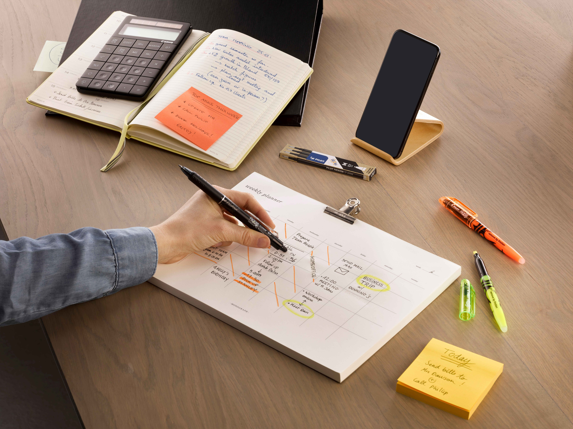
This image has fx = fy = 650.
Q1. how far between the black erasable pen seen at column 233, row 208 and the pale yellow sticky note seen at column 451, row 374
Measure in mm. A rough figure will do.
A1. 279

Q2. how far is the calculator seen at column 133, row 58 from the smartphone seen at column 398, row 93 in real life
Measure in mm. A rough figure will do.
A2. 384

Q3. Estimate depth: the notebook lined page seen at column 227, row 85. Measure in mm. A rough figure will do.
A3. 891

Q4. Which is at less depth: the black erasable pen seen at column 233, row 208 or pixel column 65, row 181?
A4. black erasable pen seen at column 233, row 208

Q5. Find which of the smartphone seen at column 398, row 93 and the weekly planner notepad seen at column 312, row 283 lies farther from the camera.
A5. smartphone

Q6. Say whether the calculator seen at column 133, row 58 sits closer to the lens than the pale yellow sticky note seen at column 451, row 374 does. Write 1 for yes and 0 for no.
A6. 0

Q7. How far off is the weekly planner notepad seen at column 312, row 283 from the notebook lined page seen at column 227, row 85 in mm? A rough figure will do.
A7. 346

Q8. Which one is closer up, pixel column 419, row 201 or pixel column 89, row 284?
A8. pixel column 89, row 284

